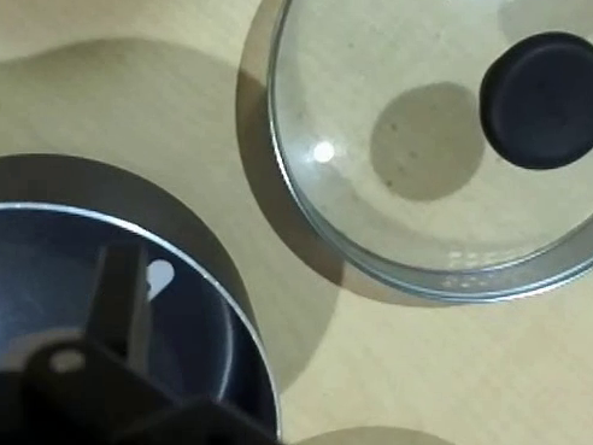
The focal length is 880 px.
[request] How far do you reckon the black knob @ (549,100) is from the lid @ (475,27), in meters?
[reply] 0.080 m.
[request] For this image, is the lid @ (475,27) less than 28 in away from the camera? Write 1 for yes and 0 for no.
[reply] 1
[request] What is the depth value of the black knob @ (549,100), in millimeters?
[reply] 357 mm.
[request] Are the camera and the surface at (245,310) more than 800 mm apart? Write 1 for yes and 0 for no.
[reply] 0
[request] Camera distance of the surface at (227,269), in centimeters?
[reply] 39.2 cm.
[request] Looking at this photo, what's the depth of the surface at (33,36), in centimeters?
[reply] 38.9 cm.
